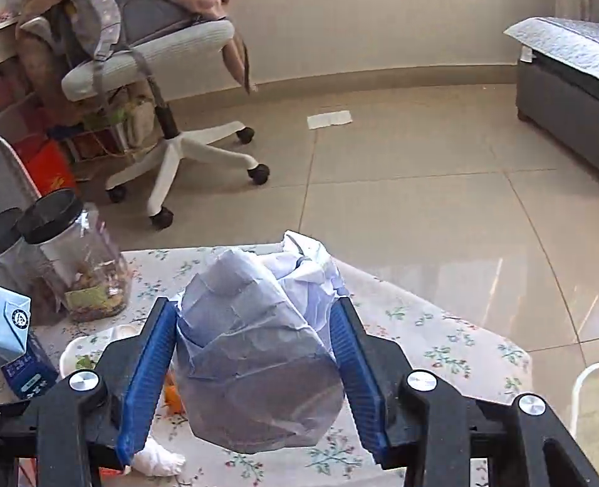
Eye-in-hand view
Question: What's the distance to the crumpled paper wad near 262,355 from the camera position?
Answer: around 10.8 cm

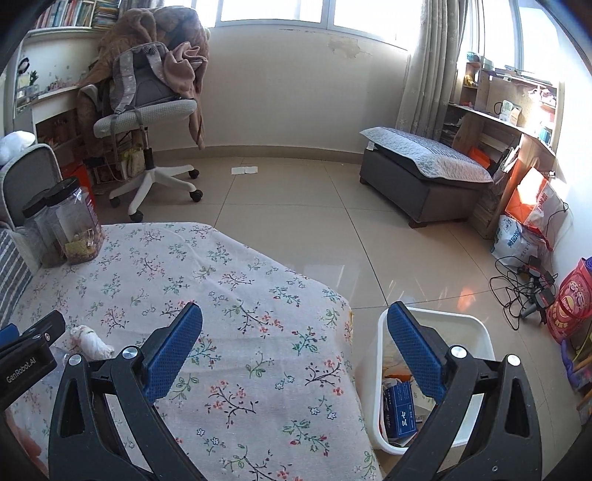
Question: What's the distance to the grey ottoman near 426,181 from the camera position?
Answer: around 86.2 cm

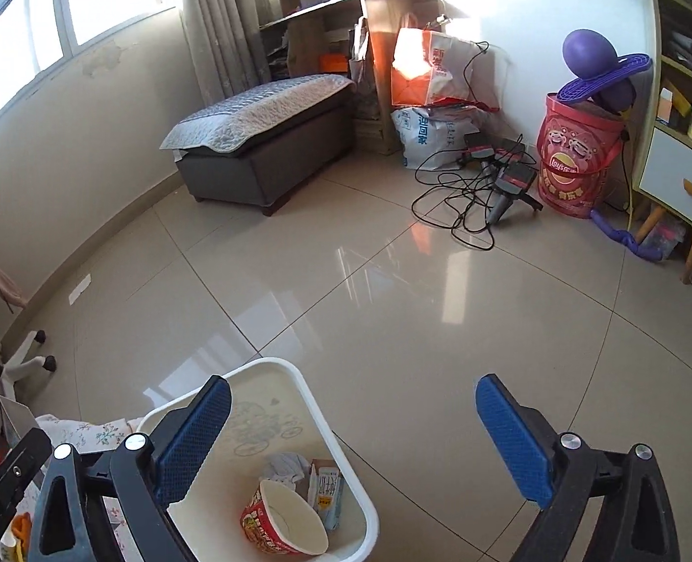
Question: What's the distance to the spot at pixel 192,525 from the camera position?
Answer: around 22.0 cm

